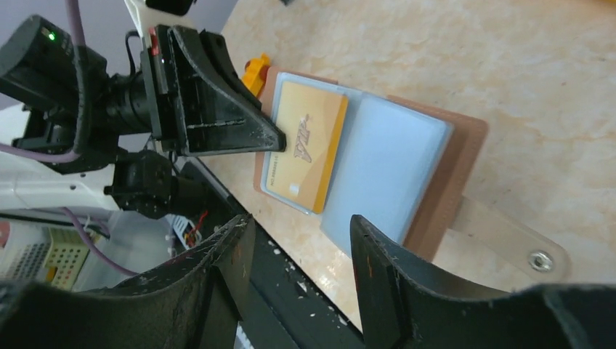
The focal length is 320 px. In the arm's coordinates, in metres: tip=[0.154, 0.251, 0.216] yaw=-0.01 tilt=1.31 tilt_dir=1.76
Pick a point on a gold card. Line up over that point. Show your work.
Gold card: at (311, 113)
Spot straight below the gripper: (430, 261)
Gap right in the image: about -0.019 m
Gap up in the image: about 0.086 m
Image right, in the arm's axes = (cos(yaw), sin(yaw)) = (cos(-0.01), sin(-0.01)) = (1.000, -0.010)
Image up, in the arm's axes = (-sin(yaw), cos(yaw)) = (0.010, 1.000)
Move = gap right * image right + gap up * image up = -0.019 * (1.000, -0.010) + 0.086 * (0.010, 1.000) = (-0.018, 0.086) m
New position = tip + move = (0.154, 0.251) + (-0.018, 0.086) = (0.136, 0.337) m
Distance to move = sqrt((-0.018)^2 + 0.086^2) = 0.088 m
Already lined up (within 0.02 m)? 0.088 >= 0.02, so no
